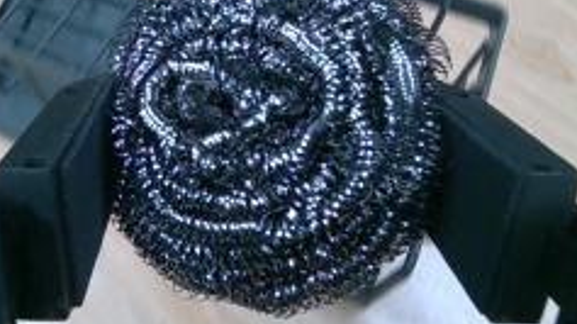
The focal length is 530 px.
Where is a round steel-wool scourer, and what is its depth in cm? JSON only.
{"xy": [281, 59], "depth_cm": 8.7}
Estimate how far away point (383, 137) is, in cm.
8.3
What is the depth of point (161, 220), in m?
0.086
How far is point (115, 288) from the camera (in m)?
0.238
